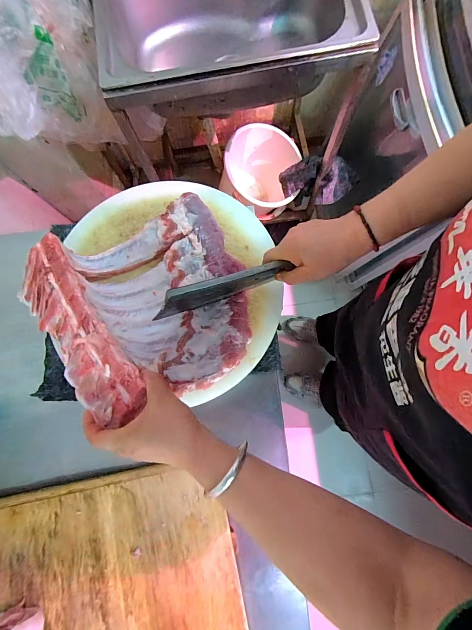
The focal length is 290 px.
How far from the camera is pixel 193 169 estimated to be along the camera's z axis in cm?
138.6

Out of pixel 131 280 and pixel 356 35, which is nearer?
pixel 131 280

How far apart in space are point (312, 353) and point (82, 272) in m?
0.953

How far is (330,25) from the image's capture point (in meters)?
0.766

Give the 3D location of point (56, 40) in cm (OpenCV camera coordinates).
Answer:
(-38.2, -58.6, 62.1)

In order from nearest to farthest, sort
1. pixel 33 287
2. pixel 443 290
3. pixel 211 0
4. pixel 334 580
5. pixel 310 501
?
pixel 443 290 < pixel 334 580 < pixel 310 501 < pixel 33 287 < pixel 211 0

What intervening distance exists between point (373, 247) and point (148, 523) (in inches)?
20.38

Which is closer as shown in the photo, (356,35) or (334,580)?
(334,580)

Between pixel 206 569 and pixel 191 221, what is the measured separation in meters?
0.540

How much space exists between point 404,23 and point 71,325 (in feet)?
3.978

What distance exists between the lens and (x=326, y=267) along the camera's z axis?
0.366 m

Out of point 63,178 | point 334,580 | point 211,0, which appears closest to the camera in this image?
point 334,580

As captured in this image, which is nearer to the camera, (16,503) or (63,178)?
(16,503)

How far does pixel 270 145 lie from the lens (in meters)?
1.141

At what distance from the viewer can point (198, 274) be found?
1.542 ft

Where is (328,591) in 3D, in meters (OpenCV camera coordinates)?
(0.074, 0.222, 0.234)

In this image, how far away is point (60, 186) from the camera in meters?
1.111

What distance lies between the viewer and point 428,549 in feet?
0.808

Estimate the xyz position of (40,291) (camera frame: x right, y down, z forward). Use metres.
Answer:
(-0.281, -0.033, 0.419)

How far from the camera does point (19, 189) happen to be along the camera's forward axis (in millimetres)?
1065

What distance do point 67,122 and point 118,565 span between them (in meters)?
0.963

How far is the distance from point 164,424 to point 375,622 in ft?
0.775

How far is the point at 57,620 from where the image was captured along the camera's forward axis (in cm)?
43.0
